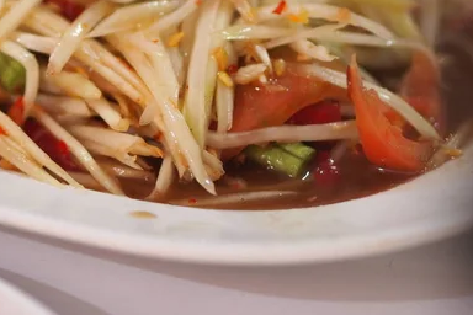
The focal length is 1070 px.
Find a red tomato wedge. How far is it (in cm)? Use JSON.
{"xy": [382, 131], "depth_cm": 28.9}
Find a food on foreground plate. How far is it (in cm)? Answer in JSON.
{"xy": [153, 46], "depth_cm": 30.2}
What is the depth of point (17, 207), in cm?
26.2
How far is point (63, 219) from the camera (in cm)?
25.8
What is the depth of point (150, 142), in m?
0.303
